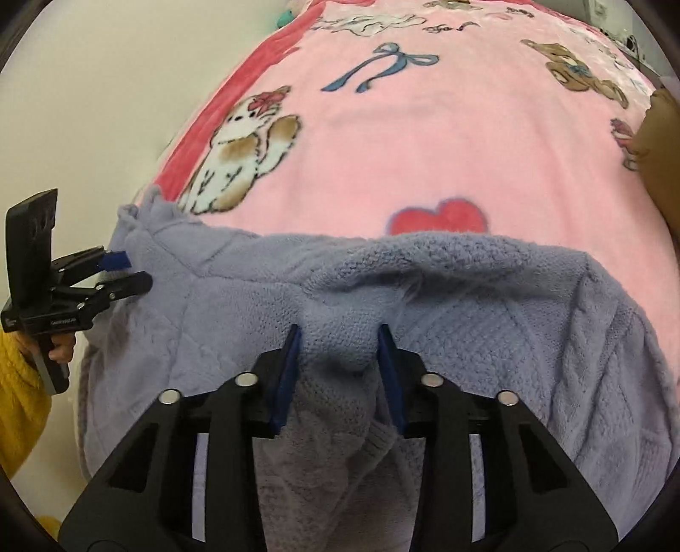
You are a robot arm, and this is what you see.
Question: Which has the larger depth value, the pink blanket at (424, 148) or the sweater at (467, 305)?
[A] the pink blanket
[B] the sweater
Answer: [A]

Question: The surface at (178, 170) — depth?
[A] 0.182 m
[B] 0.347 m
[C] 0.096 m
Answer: [B]

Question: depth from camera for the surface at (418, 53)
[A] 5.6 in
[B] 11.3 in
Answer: [B]

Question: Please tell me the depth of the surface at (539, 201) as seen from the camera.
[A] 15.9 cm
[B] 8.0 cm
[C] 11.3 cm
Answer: [A]

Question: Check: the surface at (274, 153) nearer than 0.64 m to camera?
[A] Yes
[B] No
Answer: [A]

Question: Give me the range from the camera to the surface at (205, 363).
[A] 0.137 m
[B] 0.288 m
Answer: [A]

